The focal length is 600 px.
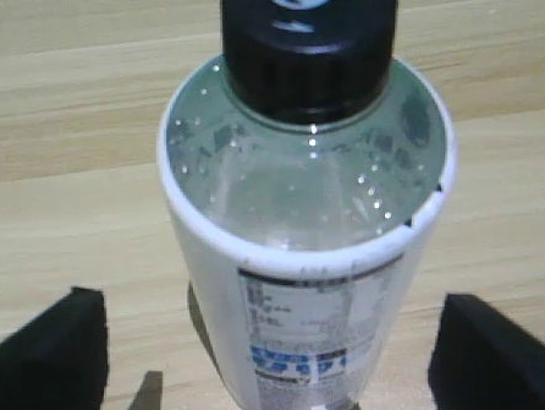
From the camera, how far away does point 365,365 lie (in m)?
0.189

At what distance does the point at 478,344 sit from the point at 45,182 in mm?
259

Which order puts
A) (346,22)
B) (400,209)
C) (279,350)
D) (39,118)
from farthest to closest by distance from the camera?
(39,118)
(279,350)
(400,209)
(346,22)

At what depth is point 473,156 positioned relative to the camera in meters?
0.310

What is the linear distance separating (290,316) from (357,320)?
1.8cm

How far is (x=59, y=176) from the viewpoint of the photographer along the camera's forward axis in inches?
12.24

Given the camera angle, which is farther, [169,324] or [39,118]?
[39,118]

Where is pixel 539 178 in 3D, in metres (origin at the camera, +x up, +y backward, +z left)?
(0.013, -0.302, -0.133)

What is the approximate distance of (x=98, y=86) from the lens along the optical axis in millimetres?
344

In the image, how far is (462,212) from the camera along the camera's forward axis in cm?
29.3

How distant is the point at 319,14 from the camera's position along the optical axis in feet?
0.308

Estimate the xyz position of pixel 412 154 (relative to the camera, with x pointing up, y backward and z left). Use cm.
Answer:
(1.0, -11.9, -2.8)

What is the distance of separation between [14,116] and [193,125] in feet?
0.813

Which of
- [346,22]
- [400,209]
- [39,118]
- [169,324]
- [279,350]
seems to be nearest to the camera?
[346,22]

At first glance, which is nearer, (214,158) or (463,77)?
(214,158)

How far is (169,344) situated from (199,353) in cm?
1.4

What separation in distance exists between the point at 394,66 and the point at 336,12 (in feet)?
0.131

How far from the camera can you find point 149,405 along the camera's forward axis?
248mm

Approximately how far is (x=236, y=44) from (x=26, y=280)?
0.220 meters

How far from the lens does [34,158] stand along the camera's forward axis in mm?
318

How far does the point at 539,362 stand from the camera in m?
0.091

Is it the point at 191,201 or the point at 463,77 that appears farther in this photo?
the point at 463,77

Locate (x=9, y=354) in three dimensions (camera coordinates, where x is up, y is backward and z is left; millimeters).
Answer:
(-22, -90, 39)
